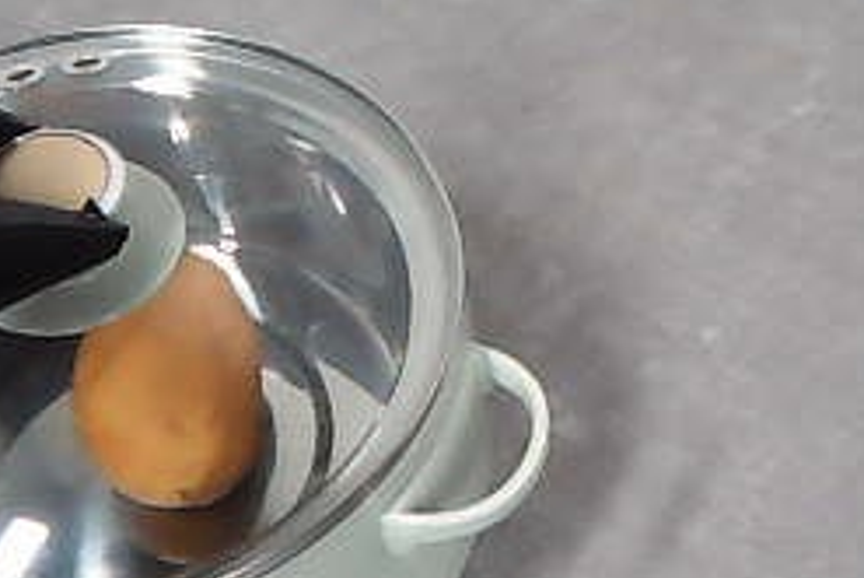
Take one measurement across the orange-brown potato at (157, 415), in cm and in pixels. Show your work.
Real size ≈ 6.7 cm
Edges: (97, 464), (256, 337)
Size in pixels = √((256 − 97)² + (464 − 337)²) = 203 px
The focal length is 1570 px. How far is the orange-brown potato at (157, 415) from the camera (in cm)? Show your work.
Distance from the camera = focal length × real size ÷ size in pixels = 1570 × 6.7 ÷ 203 = 51.8 cm
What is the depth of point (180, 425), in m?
0.524
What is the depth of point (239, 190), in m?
0.568
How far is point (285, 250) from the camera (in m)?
0.580
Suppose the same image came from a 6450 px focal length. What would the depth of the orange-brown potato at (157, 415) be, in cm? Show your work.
Distance from the camera = focal length × real size ÷ size in pixels = 6450 × 6.7 ÷ 203 = 212.9 cm
